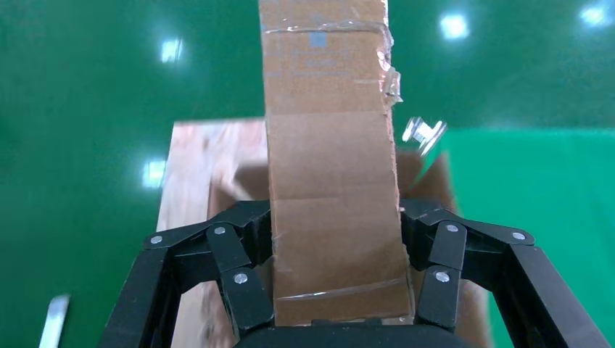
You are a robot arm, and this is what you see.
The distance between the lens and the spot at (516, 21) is 62.4 cm.
